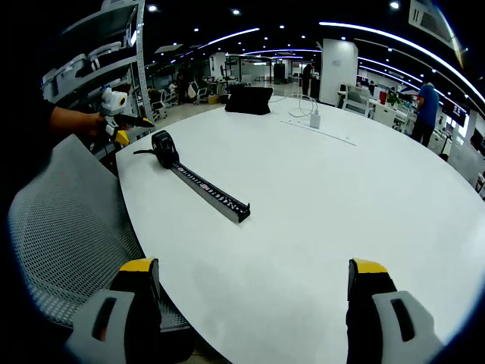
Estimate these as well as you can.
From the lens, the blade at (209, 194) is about 0.27 m away.
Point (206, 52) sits 4.45 m from the camera.
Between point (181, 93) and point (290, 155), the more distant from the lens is point (181, 93).
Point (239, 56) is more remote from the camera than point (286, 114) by 4.07 m.
